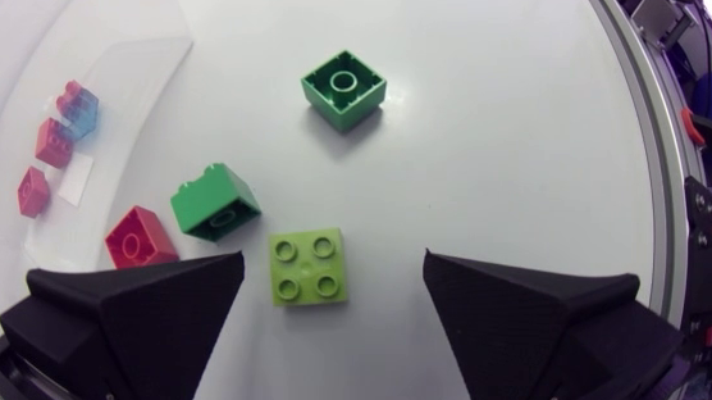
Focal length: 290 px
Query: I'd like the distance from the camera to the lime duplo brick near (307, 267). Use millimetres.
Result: 117mm.
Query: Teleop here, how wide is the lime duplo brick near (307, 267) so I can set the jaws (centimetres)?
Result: 3.1cm.
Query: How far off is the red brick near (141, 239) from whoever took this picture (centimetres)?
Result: 12.6cm.
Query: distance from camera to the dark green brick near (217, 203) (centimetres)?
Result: 11.6cm.
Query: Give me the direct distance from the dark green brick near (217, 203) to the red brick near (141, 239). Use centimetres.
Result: 5.6cm.
